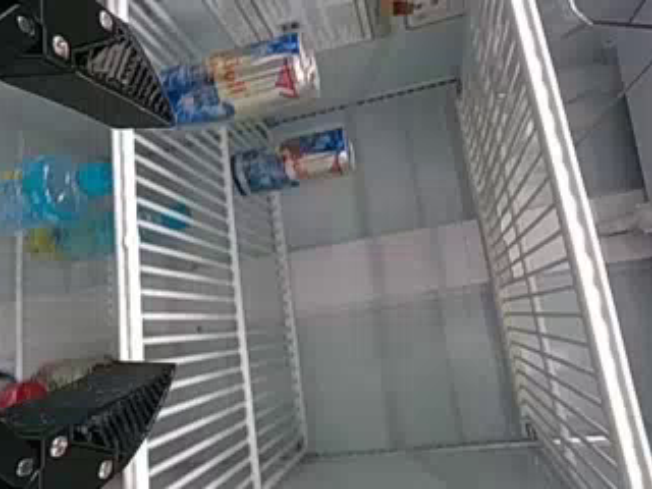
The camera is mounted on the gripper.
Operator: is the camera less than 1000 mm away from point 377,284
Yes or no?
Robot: Yes.
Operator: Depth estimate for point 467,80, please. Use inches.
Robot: 20.9 in.
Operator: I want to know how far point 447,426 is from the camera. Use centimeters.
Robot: 56.6 cm.
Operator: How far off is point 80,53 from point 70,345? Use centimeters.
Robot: 61.5 cm.
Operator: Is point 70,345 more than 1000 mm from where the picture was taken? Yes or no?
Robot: No.
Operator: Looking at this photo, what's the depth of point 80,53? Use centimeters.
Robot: 12.6 cm.
